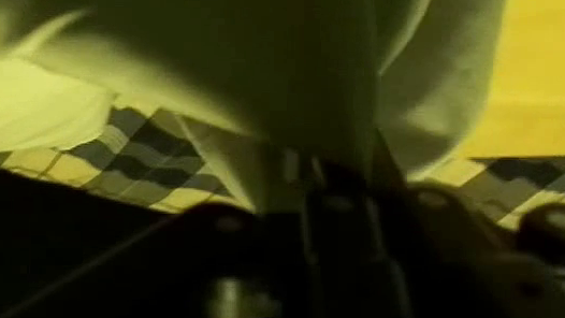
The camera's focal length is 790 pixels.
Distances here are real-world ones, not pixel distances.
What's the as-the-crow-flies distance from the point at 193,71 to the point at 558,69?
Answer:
I get 53.8 cm.
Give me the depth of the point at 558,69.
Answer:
Close to 63.2 cm.
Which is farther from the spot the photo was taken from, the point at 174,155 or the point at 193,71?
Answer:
The point at 174,155 is further away.
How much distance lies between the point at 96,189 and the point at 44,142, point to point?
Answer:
Estimated: 29.3 cm.
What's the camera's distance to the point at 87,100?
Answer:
Looks like 103.5 cm.
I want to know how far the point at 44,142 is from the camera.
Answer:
About 109.4 cm from the camera.
